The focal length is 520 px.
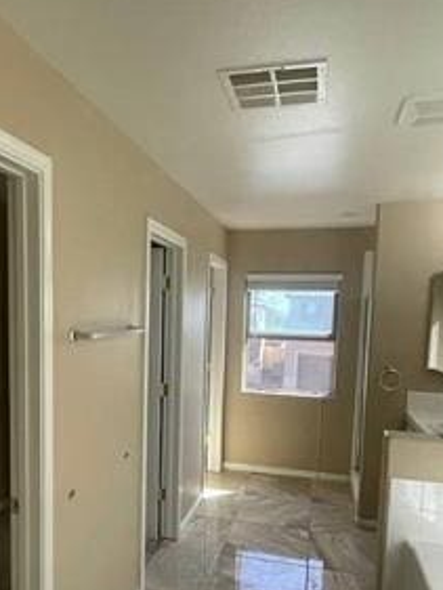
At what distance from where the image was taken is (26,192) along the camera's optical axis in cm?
171

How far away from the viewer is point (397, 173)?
3317 mm

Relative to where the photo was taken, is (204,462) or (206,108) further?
(204,462)

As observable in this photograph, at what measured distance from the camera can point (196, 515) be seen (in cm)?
403

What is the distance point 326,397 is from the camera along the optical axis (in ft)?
16.9

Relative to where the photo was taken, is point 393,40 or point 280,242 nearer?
point 393,40

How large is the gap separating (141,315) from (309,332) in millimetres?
2832

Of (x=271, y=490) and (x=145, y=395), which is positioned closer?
(x=145, y=395)

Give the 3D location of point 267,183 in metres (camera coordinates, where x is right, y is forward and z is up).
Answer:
(0.27, 3.51, 0.67)

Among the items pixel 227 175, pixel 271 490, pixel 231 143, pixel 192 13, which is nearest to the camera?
pixel 192 13

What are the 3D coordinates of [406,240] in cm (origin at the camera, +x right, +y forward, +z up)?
(133, 412, 36)

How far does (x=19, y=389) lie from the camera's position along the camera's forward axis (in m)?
1.70

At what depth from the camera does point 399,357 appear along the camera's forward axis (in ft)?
13.4

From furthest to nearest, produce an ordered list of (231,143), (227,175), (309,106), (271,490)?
(271,490) > (227,175) > (231,143) > (309,106)

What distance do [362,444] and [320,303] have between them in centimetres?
153

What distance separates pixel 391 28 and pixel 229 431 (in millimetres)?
4254

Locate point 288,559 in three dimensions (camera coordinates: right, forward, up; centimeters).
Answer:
(44, 336, -178)

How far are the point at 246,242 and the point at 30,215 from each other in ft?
12.3

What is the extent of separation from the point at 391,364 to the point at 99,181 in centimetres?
279

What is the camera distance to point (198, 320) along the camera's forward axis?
411 centimetres

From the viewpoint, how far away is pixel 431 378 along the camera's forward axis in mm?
4035

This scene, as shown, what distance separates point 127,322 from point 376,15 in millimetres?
1556

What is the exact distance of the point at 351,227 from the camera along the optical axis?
5160mm
